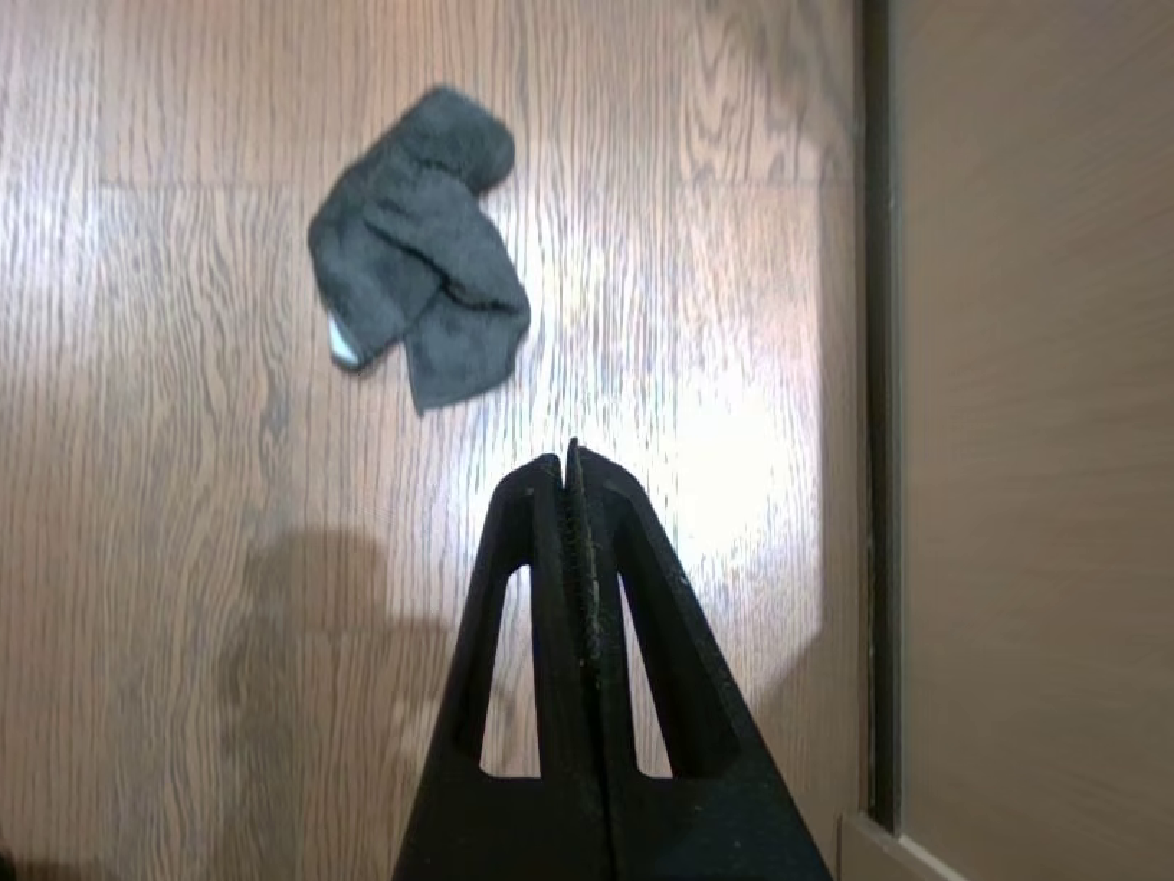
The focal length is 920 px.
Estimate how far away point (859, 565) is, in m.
0.602
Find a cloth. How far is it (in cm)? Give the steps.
Pixel: (420, 287)
Opposite edges: (402, 114), (433, 408)
Apparent span = sqrt((433 - 402)^2 + (408 - 114)^2) = 296 px
True span: about 19.4 cm
Depth = focal length * true span / apparent span = 920 * 19.4 / 296 = 60.3 cm
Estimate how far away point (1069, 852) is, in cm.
38.5
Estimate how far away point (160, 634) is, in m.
0.600
